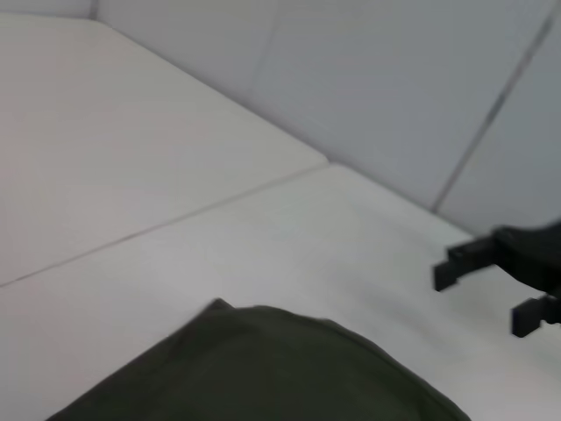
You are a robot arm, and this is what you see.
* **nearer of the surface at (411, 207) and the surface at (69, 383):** surface at (69, 383)
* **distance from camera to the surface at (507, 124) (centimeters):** 75.0
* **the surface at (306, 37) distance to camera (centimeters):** 86.6
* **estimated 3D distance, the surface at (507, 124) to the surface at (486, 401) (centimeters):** 42.2
